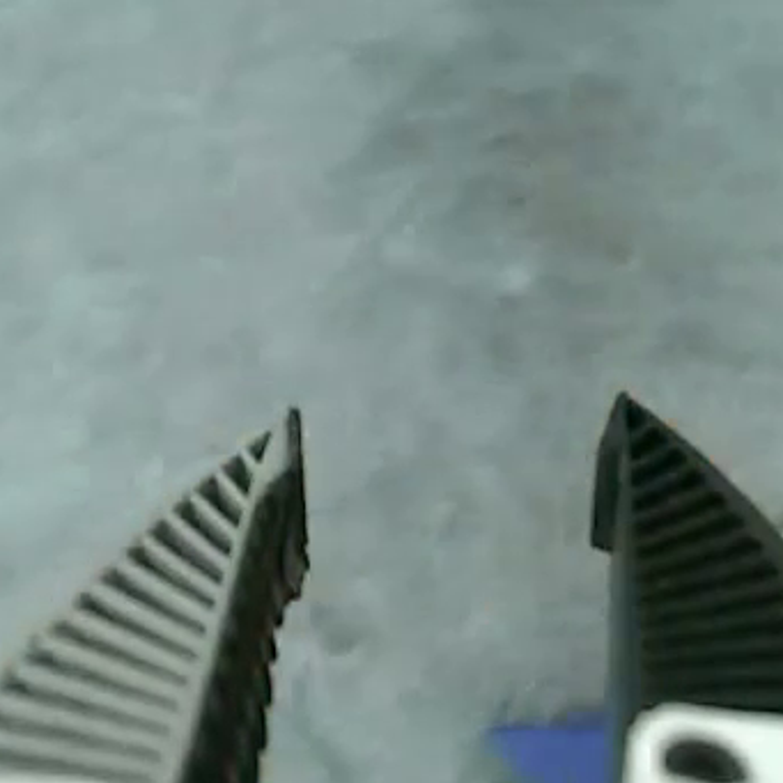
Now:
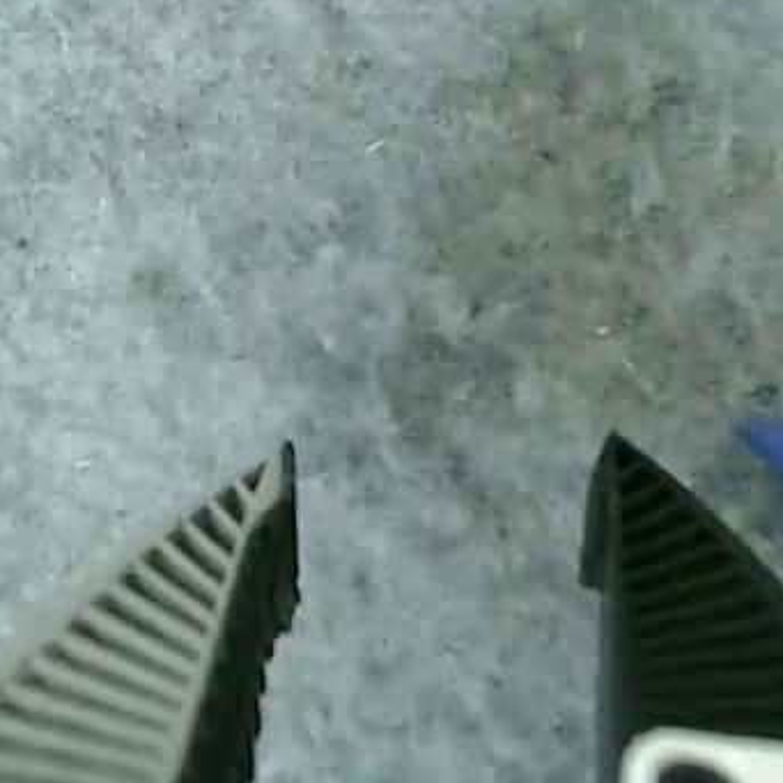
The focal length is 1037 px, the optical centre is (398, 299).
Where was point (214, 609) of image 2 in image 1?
on the gripper
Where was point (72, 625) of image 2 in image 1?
on the gripper
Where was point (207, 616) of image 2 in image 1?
on the gripper
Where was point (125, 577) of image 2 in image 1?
on the gripper
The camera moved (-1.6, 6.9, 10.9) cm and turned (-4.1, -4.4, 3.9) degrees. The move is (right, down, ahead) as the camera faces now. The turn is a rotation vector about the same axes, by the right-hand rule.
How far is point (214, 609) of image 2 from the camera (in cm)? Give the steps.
Match in image 1: it moves with the camera, so can't triangulate
Depth ~ 9.5 cm
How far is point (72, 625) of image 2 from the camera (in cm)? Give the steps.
Match in image 1: it moves with the camera, so can't triangulate
Depth ~ 9.2 cm
